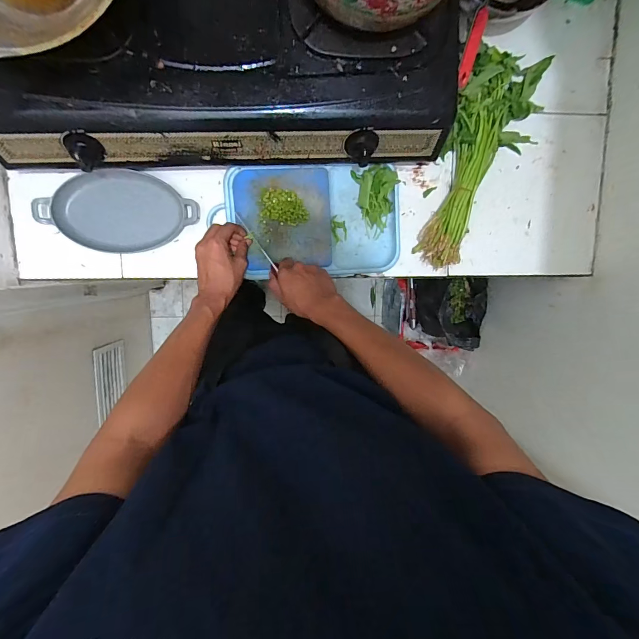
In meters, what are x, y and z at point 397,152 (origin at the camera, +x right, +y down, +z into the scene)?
(0.128, -0.275, 0.595)

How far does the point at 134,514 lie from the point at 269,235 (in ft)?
1.565

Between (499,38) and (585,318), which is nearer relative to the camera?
(499,38)

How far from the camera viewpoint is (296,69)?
51.1cm

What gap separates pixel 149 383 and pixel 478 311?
2.978 feet

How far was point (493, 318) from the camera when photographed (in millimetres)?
1064

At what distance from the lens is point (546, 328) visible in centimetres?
90.1

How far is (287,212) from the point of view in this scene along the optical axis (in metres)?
0.621

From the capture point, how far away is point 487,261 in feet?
2.285

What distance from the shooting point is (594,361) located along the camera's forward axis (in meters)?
0.775

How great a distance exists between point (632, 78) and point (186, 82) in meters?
0.742

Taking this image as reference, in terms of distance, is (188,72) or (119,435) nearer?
(119,435)

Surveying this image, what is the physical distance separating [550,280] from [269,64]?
2.481 ft

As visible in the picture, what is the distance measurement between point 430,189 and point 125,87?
1.665 ft

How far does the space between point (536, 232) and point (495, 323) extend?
1.437 ft

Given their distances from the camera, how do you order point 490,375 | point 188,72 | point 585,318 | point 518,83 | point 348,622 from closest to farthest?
point 348,622 → point 188,72 → point 518,83 → point 585,318 → point 490,375

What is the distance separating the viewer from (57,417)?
888mm

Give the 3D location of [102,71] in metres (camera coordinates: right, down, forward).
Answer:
(-0.296, -0.337, 0.492)

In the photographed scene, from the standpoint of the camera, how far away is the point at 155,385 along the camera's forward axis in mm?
388

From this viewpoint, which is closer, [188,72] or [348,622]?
[348,622]

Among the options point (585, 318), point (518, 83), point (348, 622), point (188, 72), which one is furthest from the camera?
point (585, 318)

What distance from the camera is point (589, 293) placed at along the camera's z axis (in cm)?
75.7

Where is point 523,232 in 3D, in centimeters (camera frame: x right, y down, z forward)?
(38.9, -16.6, 68.9)
